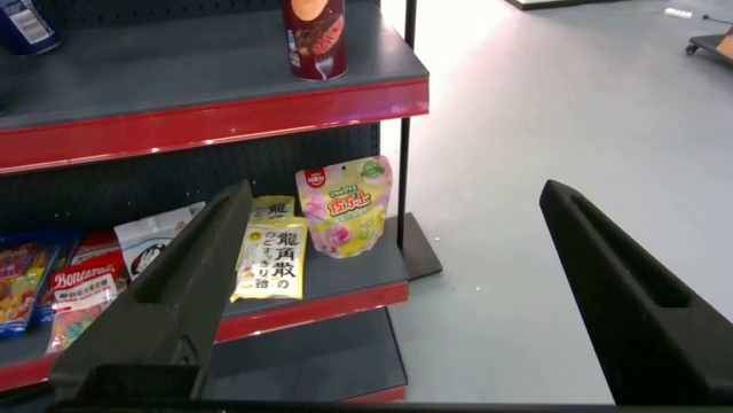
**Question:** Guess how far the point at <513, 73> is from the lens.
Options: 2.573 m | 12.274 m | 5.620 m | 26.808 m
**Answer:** 2.573 m

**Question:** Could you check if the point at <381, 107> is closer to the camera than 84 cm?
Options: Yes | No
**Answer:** Yes

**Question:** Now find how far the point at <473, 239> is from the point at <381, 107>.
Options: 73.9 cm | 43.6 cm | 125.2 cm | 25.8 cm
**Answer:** 125.2 cm

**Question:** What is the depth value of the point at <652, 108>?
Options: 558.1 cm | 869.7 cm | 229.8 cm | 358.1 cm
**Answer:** 229.8 cm

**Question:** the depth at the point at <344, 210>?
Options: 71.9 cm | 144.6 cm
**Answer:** 71.9 cm

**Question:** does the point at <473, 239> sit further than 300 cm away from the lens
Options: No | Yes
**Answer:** No

